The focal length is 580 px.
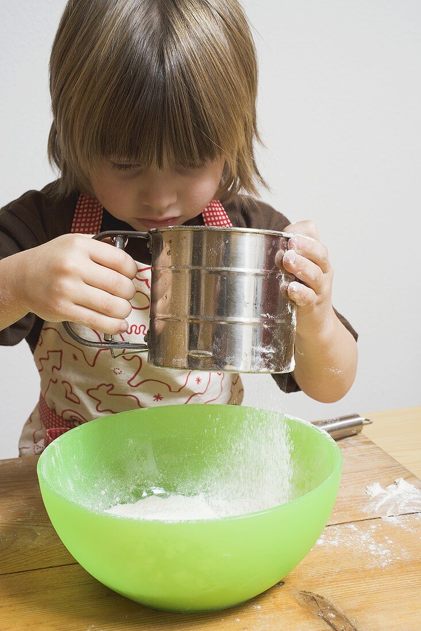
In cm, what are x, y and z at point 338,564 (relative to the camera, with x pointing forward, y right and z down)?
(50, 11, 21)

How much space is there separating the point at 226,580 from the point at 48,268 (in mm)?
318

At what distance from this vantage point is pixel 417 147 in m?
1.76

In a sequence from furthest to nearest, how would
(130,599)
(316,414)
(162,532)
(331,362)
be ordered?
1. (316,414)
2. (331,362)
3. (130,599)
4. (162,532)

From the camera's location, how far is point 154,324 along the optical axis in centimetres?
49

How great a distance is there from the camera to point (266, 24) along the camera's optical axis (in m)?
1.50

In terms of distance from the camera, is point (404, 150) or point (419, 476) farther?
point (404, 150)

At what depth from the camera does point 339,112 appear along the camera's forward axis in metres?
1.64

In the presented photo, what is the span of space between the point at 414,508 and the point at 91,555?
34 cm

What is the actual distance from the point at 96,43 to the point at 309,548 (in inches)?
21.5

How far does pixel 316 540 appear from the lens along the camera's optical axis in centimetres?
46

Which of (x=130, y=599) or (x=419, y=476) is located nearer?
(x=130, y=599)

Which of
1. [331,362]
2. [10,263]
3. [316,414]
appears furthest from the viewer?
[316,414]

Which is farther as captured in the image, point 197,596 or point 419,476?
point 419,476

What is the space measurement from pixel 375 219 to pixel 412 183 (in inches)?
6.6

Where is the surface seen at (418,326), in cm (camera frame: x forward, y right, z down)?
(189, 68, 3)

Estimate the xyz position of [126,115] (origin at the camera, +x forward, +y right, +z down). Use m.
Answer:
(0.61, -0.09, -0.21)

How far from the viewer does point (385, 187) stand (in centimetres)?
175

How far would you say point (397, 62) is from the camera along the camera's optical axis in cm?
166

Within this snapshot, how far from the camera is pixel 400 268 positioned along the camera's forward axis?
1.83 meters

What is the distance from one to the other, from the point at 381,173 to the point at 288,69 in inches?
16.7

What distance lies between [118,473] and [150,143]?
36cm

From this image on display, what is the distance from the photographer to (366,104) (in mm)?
1659
